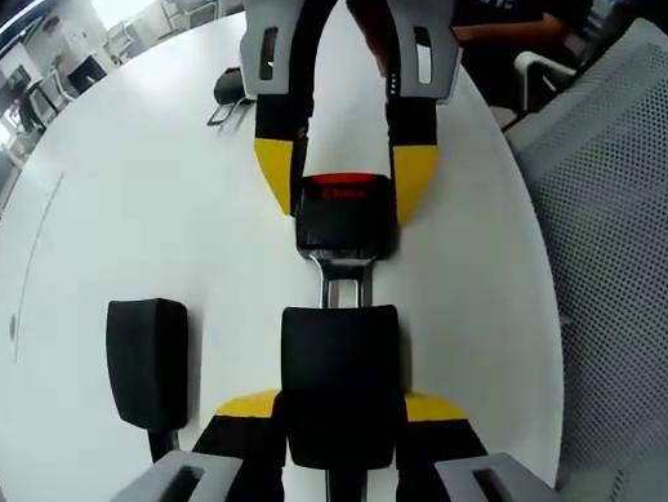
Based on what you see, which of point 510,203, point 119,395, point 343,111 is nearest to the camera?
point 119,395

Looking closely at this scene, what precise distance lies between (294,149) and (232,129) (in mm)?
103

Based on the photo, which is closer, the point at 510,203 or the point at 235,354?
the point at 235,354

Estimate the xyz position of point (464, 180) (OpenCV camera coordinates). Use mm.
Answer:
(85, -47, 160)

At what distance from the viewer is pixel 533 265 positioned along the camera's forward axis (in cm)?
13.4

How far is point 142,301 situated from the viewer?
0.116m

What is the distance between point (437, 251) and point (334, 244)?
58 millimetres

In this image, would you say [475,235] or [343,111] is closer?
[475,235]

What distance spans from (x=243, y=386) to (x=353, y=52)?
12.16 inches

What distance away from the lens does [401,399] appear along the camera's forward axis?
0.093m

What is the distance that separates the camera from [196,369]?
0.127m

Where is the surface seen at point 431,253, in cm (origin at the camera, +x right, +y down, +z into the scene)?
(5.3, 0.1, 14.2)

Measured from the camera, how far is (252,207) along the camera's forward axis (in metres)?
0.163

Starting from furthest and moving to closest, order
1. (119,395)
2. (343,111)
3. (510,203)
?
(343,111), (510,203), (119,395)

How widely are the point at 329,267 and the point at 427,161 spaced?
72 mm

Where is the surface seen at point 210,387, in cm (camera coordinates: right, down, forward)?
(-6.6, 7.2, 12.3)

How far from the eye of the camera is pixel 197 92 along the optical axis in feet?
0.762

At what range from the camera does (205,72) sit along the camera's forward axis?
0.251 meters

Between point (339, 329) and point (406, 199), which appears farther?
point (406, 199)

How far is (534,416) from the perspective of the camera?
0.100m

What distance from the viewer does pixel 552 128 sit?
0.474 ft

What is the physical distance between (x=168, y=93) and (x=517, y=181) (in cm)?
36.7

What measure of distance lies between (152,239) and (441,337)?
19.2 centimetres
